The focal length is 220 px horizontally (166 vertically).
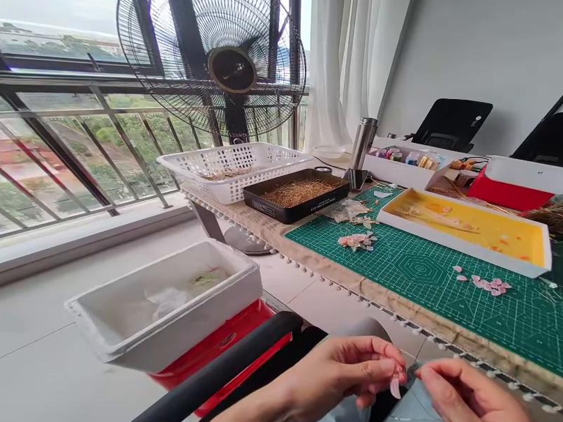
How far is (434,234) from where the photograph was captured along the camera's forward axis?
0.423 meters

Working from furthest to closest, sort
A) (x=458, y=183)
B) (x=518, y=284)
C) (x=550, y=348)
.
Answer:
(x=458, y=183), (x=518, y=284), (x=550, y=348)

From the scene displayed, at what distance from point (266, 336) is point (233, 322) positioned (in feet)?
0.697

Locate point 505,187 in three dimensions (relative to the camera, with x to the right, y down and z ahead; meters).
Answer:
(0.683, -0.101, 0.569)

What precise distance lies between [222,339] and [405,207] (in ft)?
2.067

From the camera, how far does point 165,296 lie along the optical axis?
1.587ft

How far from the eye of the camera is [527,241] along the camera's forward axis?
39.2 centimetres

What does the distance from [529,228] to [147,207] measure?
6.318 ft

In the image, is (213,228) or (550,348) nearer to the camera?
(550,348)

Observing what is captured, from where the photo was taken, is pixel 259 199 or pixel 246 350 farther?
pixel 259 199

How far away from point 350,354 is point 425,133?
2.331m

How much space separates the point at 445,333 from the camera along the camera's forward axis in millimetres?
258

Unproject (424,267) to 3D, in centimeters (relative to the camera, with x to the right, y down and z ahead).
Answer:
(25.9, 13.6, 34.9)

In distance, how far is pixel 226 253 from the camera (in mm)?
567

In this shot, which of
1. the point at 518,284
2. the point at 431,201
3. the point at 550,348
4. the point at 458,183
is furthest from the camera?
the point at 458,183

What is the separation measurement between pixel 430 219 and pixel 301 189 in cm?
33.3

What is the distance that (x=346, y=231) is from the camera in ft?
1.491

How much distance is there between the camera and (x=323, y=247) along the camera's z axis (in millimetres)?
413

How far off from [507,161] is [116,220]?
198.3 cm

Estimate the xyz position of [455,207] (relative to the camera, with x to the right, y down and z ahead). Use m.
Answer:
(0.469, -0.013, 0.521)

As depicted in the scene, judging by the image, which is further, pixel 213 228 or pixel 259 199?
pixel 213 228

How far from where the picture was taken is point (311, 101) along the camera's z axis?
1.934 meters

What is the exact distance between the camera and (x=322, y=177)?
62.8cm
